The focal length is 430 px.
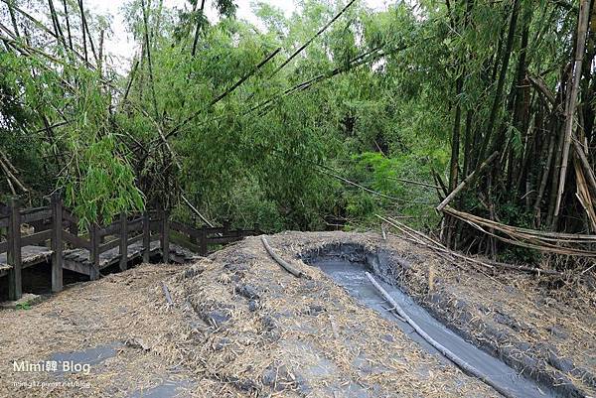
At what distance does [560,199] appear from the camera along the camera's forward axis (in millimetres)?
4137

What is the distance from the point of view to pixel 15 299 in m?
4.13

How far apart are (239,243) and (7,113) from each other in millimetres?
3409

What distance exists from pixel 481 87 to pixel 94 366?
425cm

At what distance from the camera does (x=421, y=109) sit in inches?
236

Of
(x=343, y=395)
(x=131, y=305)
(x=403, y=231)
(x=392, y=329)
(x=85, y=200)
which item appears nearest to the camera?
(x=343, y=395)

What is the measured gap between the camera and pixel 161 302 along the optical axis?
4.00 metres

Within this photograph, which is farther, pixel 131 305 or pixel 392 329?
pixel 131 305

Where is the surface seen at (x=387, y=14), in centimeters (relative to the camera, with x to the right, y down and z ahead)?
(121, -250, 575)

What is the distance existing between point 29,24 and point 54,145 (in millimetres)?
3227

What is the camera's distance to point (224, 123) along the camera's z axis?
19.2 feet

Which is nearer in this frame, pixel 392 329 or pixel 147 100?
pixel 392 329

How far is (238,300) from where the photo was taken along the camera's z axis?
11.6 ft

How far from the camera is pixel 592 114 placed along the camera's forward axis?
411 cm

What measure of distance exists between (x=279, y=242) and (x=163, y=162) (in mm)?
2553

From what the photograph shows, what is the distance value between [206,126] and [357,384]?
4.27m

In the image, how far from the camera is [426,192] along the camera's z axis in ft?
27.9

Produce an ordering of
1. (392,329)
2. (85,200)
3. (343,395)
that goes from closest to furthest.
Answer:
(343,395), (85,200), (392,329)

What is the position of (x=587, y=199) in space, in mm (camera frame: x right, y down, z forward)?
(2591, 0, 3807)

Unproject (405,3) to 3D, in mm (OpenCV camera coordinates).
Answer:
(1188, -2156, 4688)

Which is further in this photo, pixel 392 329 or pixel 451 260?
pixel 451 260

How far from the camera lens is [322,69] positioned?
604 centimetres

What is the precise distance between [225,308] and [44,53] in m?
2.25
